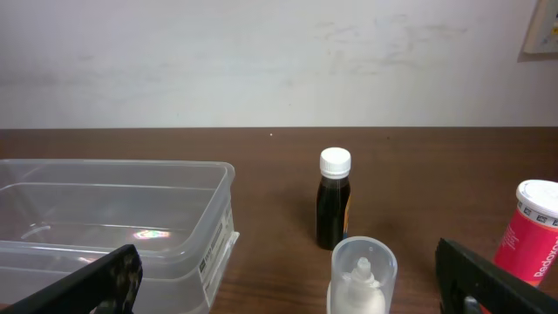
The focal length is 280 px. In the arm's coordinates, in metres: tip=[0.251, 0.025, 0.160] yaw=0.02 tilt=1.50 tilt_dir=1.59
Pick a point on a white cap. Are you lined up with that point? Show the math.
White cap: pixel (335, 163)
Spot straight below the gripper: below the picture
Gap right in the picture ≈ 0.052 m
Gap up in the picture ≈ 0.171 m
Picture right, in the arm's axes = (cos(yaw), sin(yaw)) = (cos(0.02), sin(0.02)) = (1.000, 0.020)
Picture up, in the arm's axes = (-sin(yaw), cos(yaw)) = (-0.020, 1.000)
Move = gap right · picture right + gap up · picture up = 0.052 · (1.000, 0.020) + 0.171 · (-0.020, 1.000) = (0.049, 0.172) m
Goal = tip + move = (0.251, 0.025) + (0.049, 0.172) = (0.300, 0.197) m
Distance to move = √(0.049² + 0.172²) = 0.179 m
Lined up (within 0.02 m)? 0.179 ≥ 0.02, so no
